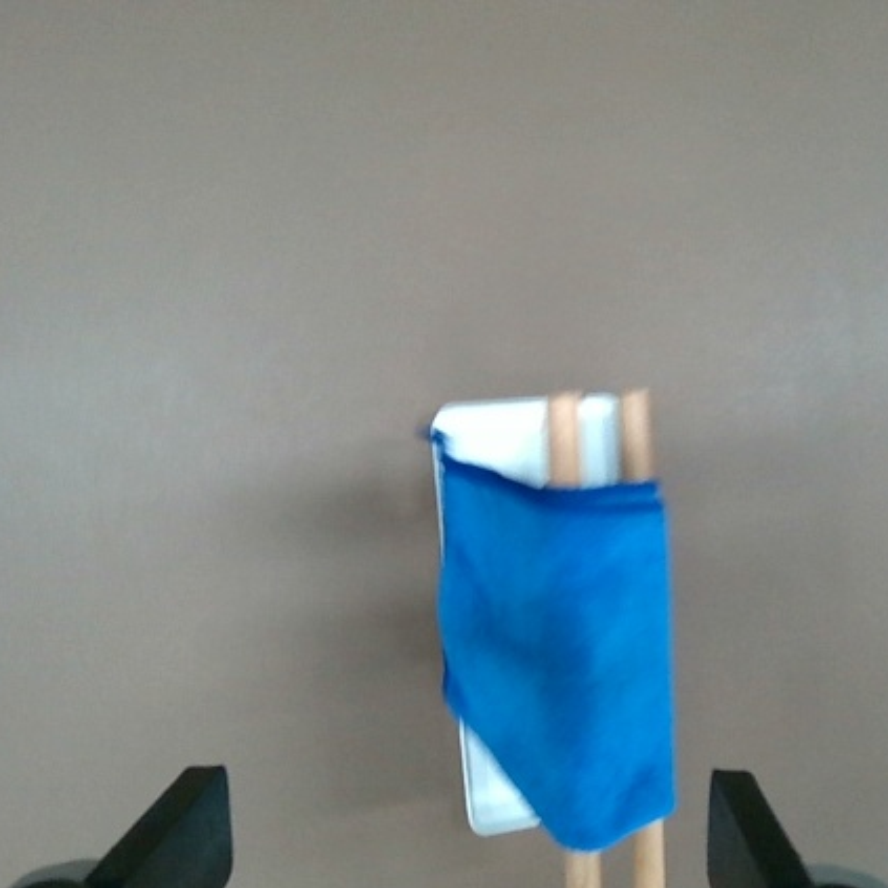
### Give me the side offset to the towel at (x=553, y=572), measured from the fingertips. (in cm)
2.3 centimeters right

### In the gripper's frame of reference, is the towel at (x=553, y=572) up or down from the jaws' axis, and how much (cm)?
2.2 centimeters up

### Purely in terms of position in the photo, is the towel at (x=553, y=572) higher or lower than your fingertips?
higher

